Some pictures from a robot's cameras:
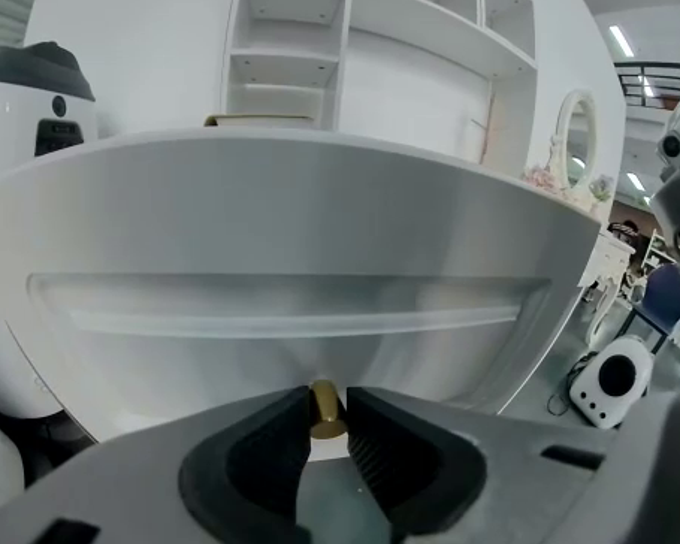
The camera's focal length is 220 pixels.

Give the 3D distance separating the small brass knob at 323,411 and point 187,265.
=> 8.8 cm
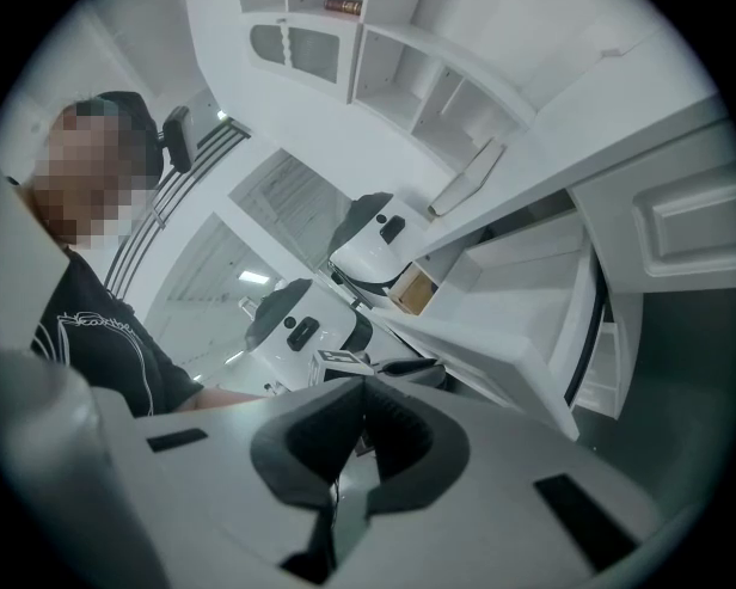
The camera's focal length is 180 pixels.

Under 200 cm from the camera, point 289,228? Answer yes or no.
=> no
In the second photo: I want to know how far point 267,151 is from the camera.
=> 142.6 cm
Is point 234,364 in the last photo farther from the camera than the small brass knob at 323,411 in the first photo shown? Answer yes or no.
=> yes
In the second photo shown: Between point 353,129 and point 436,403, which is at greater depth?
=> point 353,129
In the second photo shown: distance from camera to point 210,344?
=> 318.1 cm
